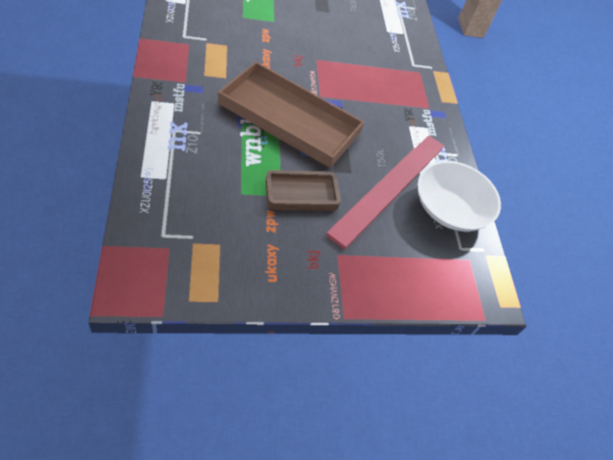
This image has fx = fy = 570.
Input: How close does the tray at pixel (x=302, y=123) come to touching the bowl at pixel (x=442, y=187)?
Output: 0.119 m
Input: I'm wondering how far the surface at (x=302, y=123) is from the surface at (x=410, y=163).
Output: 0.176 m
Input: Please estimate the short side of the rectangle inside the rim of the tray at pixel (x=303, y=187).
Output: 0.047 m
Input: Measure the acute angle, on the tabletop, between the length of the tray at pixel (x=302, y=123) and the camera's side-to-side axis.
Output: 31°
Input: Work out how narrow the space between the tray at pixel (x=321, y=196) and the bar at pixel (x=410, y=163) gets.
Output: 0.016 m
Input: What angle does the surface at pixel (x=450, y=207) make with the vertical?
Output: 90°
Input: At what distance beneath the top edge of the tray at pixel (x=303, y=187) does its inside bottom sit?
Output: 0.009 m
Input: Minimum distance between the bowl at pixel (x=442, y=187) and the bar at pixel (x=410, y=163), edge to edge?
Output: 0.019 m
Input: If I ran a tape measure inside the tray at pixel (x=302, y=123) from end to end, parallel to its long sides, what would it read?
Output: 0.194 m
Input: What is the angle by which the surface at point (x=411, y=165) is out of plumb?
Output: 90°
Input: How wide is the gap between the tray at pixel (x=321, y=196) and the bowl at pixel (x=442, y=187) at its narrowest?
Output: 0.111 m
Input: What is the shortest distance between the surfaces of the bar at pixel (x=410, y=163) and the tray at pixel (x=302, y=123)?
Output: 0.069 m
